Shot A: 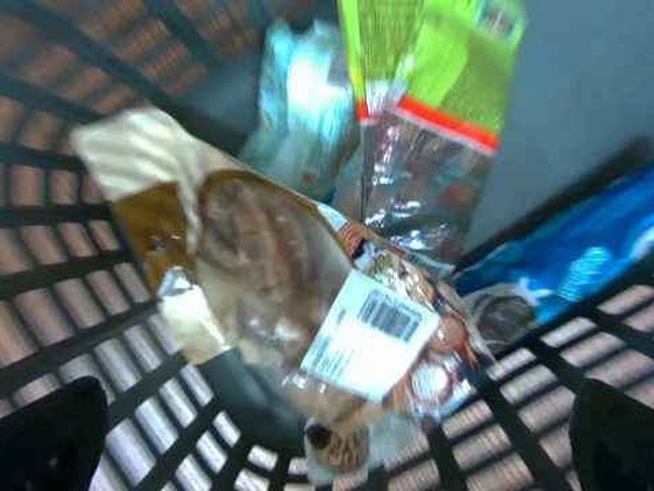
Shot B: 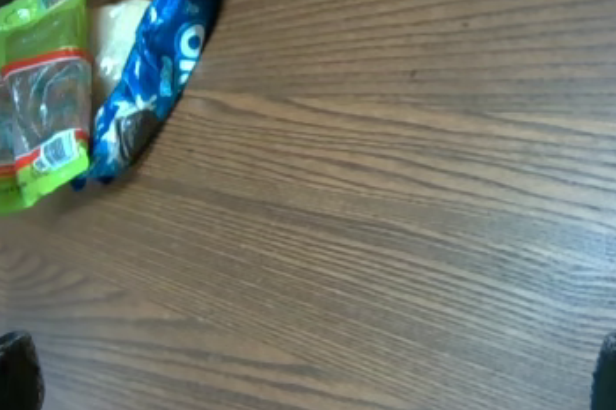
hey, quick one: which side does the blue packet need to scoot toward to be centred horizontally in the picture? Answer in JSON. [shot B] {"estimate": "right"}
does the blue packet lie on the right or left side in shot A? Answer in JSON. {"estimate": "right"}
